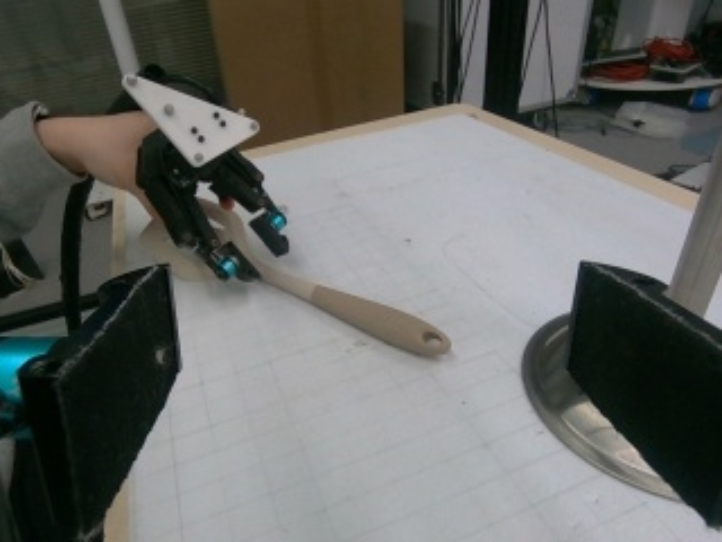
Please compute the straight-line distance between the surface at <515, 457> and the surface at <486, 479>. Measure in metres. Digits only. 0.022
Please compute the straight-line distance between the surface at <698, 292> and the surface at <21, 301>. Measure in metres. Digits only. 1.978
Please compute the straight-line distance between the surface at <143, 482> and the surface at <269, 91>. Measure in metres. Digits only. 2.039
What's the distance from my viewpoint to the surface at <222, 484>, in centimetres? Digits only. 25.9
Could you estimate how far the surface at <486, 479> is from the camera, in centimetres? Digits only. 25.4
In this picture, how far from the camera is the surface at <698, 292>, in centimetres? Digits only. 24.7
